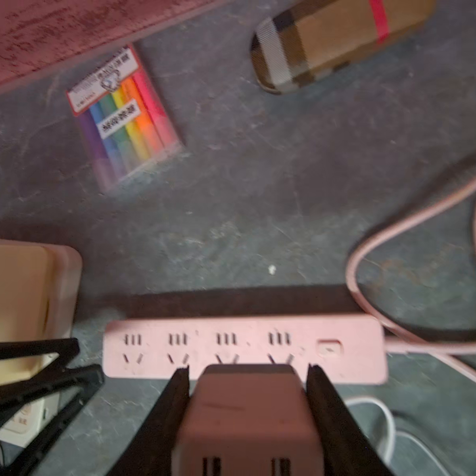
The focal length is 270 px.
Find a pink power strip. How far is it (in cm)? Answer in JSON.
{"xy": [149, 348], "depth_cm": 22.7}
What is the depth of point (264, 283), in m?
0.242
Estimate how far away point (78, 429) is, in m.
0.260
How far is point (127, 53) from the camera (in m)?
0.296
